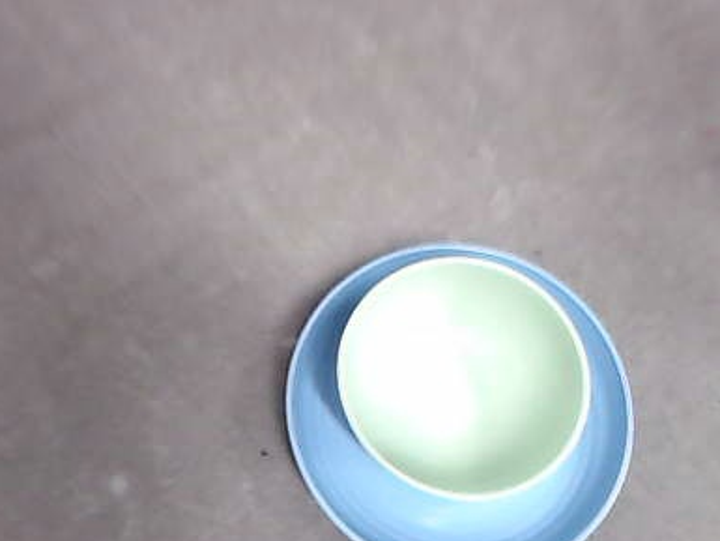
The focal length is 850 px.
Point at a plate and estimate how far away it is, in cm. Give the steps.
Location: (509, 536)
Opposite edges: (285, 413), (631, 413)
Apparent size = 631 - 285 = 346 px
True size ≈ 19.9 cm
Distance = focal length · true size / apparent size = 850 · 19.9 / 346 = 48.9 cm
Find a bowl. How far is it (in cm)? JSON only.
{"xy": [466, 377], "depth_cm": 50.1}
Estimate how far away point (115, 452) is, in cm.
47.2
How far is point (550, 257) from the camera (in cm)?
54.6
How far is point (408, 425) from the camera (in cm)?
47.8
